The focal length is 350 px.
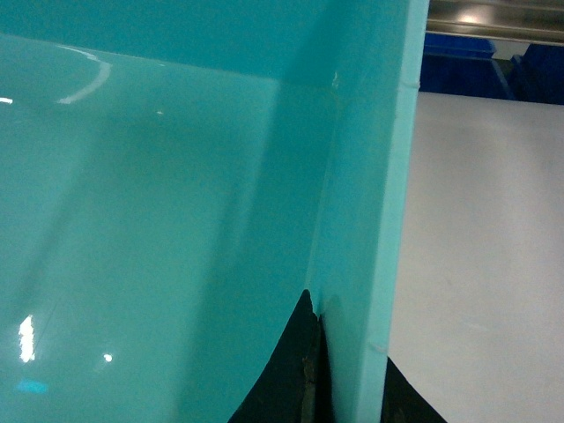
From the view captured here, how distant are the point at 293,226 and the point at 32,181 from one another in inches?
5.00

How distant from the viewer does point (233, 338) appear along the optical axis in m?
0.15

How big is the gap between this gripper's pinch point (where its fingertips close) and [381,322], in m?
0.04

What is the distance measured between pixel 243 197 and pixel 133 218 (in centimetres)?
5.2

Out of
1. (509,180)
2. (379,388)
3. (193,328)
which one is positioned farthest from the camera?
(509,180)

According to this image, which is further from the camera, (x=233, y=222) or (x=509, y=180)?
(x=509, y=180)

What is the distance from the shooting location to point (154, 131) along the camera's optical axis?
0.574 ft

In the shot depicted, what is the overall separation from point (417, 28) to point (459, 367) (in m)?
0.29

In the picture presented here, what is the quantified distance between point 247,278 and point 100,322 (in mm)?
66

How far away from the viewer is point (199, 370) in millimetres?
149

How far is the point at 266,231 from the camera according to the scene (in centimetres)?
16.4

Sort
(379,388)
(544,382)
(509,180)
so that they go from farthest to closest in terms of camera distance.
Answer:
1. (509,180)
2. (544,382)
3. (379,388)

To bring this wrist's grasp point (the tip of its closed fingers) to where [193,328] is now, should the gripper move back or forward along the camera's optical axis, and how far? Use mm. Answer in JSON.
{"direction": "forward", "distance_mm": 52}

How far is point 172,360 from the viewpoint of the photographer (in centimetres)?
15.0

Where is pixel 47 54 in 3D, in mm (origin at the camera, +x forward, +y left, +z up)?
(181, 124, 85)

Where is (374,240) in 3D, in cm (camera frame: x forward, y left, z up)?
(6.6, -1.6, -0.4)

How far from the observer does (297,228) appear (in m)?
0.17

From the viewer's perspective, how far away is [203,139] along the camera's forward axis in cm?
17.4

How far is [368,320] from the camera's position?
0.06 meters

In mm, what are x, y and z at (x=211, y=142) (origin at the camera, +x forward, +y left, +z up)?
(174, 38, 37)

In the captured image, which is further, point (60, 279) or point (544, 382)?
point (544, 382)

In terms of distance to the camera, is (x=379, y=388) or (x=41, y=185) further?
(x=41, y=185)

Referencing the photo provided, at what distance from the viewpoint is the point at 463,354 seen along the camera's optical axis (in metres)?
0.29

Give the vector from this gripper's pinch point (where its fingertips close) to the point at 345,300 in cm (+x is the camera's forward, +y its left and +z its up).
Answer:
(-2.1, -0.4, 0.4)

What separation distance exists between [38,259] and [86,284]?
0.03 meters

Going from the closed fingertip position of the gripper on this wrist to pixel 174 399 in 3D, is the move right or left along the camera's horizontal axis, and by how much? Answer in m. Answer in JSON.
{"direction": "left", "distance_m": 0.056}
